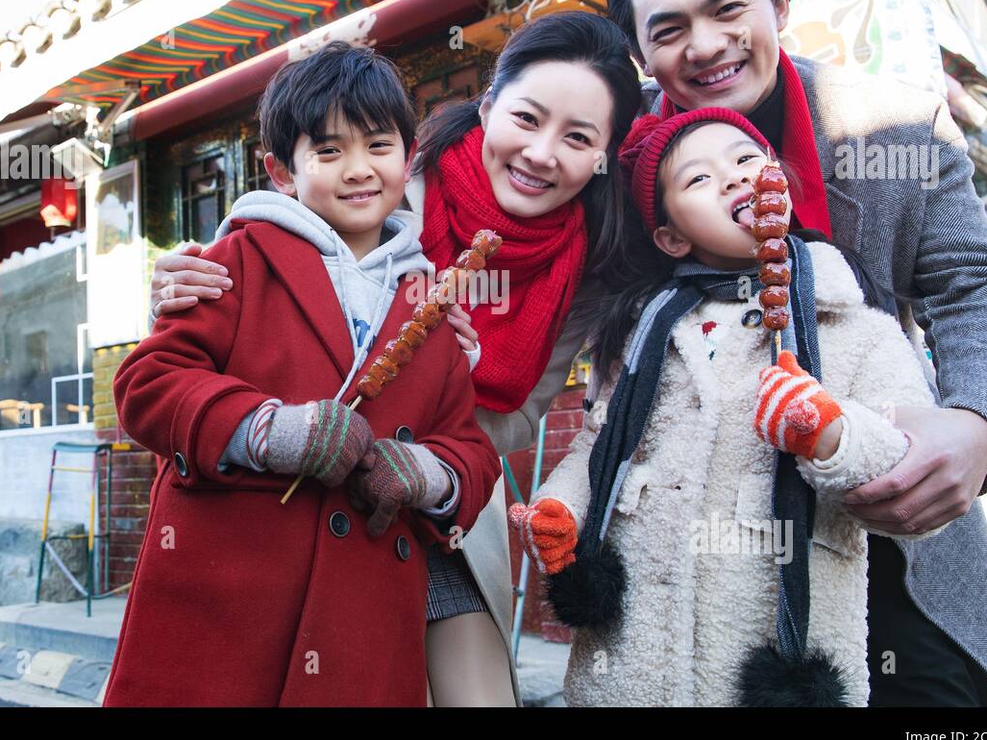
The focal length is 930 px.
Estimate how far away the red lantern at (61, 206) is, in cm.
638.3
